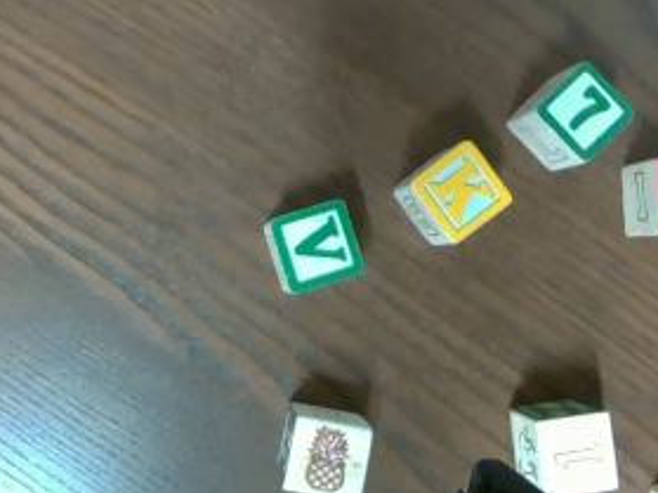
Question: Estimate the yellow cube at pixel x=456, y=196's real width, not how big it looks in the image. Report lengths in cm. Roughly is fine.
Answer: 4 centimeters

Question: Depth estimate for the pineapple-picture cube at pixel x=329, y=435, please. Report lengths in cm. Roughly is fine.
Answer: 29 centimeters

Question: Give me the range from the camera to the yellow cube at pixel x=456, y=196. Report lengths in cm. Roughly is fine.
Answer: 30 centimeters

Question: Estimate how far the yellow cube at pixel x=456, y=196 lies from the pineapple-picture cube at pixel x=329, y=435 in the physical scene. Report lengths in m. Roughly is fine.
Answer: 0.10 meters

